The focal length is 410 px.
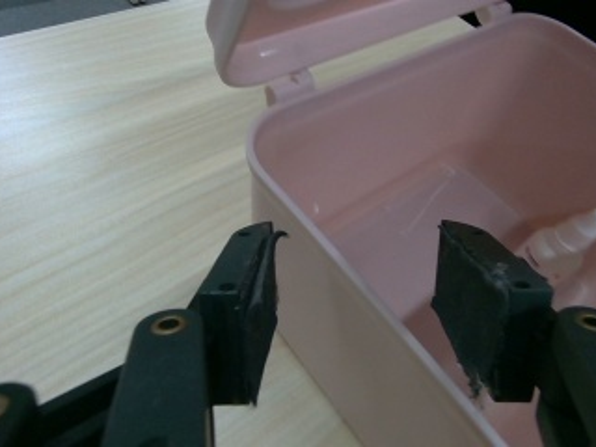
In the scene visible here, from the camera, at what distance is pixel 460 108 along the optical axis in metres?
0.268

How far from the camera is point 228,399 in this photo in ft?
0.254

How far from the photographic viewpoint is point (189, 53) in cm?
37.7

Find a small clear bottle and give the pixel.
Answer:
(563,241)

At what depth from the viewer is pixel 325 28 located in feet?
0.549

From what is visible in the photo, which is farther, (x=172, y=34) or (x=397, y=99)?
(x=172, y=34)

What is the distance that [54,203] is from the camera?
272 mm

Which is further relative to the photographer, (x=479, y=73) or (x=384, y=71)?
(x=479, y=73)

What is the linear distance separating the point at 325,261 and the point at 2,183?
10.00 inches

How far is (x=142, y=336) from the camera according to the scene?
0.067 m

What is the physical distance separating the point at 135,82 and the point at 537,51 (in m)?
0.303

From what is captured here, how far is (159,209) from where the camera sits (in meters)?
0.277

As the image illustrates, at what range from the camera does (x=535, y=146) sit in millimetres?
267

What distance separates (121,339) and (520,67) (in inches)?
11.39

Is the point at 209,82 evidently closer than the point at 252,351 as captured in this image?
No

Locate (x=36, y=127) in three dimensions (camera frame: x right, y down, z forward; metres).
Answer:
(-0.190, -0.070, 0.307)

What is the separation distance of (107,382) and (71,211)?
0.234m

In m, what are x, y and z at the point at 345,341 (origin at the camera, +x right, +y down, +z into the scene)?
(0.018, 0.044, 0.151)
